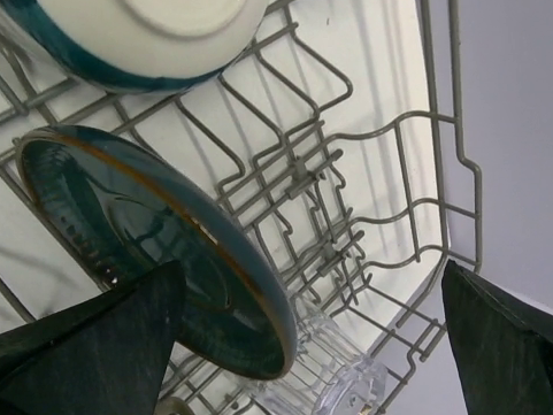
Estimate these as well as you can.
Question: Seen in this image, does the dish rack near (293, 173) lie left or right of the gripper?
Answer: Left.

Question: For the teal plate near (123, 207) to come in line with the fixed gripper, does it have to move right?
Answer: Yes.

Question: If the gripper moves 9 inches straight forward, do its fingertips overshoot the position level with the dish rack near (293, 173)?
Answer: Yes.

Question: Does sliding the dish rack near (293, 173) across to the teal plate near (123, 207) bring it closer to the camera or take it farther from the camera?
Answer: Closer.

